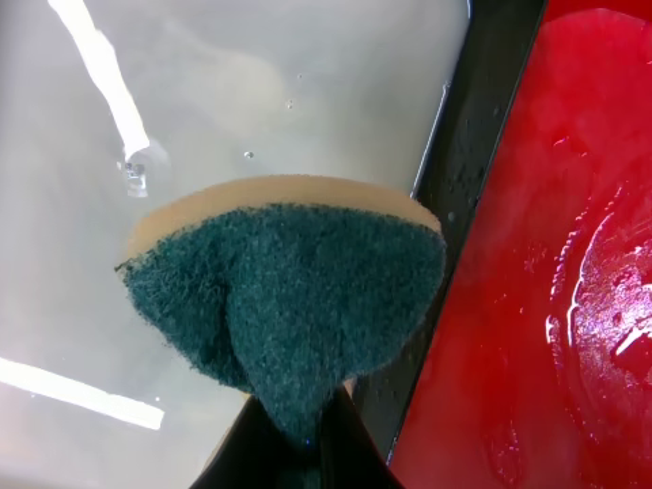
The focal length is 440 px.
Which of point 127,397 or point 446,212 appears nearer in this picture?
point 446,212

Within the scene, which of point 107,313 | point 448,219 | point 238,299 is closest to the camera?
point 238,299

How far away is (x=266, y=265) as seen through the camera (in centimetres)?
7.3

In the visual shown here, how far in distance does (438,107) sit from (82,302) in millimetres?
155

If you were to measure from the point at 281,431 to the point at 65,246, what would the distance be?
0.131 m

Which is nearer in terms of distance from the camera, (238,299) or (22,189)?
(238,299)

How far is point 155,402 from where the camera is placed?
17.6 centimetres

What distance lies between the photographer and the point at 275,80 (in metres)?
0.159

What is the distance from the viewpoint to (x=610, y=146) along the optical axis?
0.172m

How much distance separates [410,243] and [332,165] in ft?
0.302

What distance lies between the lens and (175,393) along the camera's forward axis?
0.176m

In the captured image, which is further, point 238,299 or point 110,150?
point 110,150

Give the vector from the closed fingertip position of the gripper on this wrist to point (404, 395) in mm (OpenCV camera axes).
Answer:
(31, 15, 50)

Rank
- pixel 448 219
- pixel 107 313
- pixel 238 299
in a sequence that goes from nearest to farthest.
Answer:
1. pixel 238 299
2. pixel 448 219
3. pixel 107 313

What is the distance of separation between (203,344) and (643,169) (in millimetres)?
179

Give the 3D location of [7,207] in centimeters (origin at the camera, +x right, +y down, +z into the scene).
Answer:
(-12.1, -1.4, 15.9)

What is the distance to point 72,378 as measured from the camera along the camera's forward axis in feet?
0.564

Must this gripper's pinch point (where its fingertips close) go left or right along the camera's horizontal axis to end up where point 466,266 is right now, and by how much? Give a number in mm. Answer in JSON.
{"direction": "right", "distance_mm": 61}

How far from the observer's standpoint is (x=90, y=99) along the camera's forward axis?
0.511 ft

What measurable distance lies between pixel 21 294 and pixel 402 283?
158 millimetres

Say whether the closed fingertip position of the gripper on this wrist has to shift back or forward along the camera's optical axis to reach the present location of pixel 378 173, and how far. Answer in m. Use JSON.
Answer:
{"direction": "forward", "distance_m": 0.072}

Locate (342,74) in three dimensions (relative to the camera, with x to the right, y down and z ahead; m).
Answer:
(0.006, -0.062, 0.160)

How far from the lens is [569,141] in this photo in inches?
6.71

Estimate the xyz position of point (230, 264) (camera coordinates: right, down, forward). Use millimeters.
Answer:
(-16, 3, 74)

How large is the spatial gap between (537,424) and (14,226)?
0.226 meters

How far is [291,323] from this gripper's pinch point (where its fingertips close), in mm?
29

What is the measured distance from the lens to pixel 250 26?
0.156m
